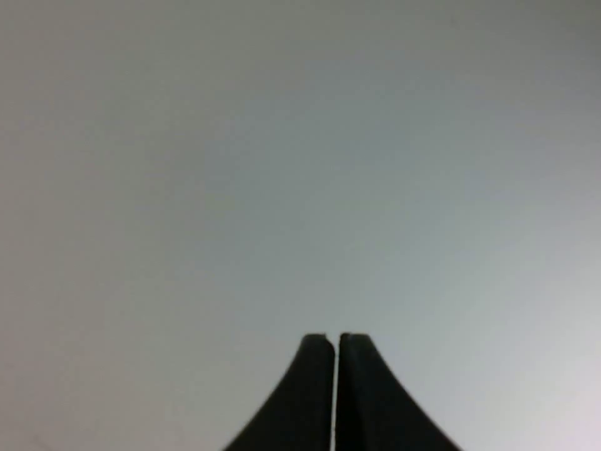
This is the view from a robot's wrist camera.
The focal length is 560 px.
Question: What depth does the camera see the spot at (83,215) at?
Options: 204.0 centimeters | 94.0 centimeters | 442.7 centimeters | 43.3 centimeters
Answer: 43.3 centimeters

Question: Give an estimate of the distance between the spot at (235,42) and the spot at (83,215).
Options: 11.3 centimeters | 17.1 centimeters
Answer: 17.1 centimeters

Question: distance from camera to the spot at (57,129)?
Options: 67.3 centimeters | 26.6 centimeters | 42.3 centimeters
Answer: 42.3 centimeters

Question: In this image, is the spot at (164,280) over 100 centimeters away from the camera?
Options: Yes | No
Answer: No

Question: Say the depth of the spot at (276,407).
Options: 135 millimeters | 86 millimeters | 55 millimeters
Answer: 86 millimeters

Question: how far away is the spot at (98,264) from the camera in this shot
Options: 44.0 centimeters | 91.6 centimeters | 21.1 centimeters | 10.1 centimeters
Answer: 44.0 centimeters

